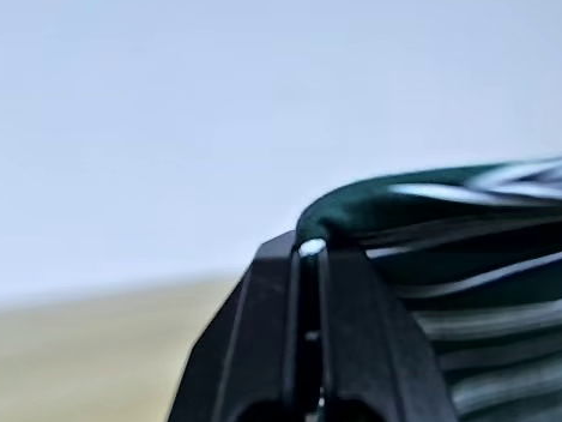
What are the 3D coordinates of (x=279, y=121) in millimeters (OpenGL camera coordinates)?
(-3, 191, -782)

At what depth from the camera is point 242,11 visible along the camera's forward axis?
714 mm

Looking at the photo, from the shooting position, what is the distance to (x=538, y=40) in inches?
37.57

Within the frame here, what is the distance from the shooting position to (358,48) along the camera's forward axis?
0.809 meters

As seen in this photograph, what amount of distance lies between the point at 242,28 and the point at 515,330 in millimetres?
746

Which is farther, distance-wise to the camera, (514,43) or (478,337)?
(514,43)

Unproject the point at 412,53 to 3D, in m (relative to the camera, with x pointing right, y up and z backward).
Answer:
(0.304, 0.363, -0.854)

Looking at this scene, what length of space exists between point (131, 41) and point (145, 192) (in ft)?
0.869

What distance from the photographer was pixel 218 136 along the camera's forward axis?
2.422 ft

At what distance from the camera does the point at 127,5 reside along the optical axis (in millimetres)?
634

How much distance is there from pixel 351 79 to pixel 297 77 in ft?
0.420

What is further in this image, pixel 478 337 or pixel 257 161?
pixel 257 161

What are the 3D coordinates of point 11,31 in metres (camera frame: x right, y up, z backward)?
(-0.414, 0.275, -0.566)

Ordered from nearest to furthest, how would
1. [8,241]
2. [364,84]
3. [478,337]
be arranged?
1. [478,337]
2. [8,241]
3. [364,84]

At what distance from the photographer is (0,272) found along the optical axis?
60.9 centimetres

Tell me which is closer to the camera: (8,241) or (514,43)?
(8,241)

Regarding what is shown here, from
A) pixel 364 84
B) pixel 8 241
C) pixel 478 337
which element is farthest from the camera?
pixel 364 84

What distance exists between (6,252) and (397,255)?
2.348ft

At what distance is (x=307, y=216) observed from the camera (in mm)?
85

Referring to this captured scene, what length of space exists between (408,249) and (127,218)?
68.1 cm

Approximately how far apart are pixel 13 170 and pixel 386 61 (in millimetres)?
765

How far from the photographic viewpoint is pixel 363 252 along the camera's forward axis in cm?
7.0

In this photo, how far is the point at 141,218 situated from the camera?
0.698 m
